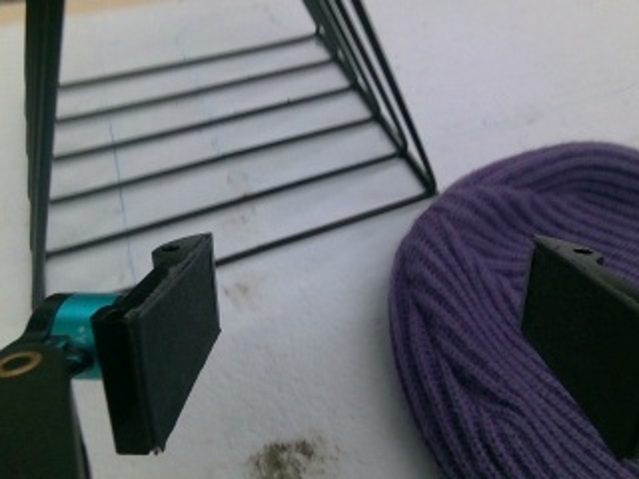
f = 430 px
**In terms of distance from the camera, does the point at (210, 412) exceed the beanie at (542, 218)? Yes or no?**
No

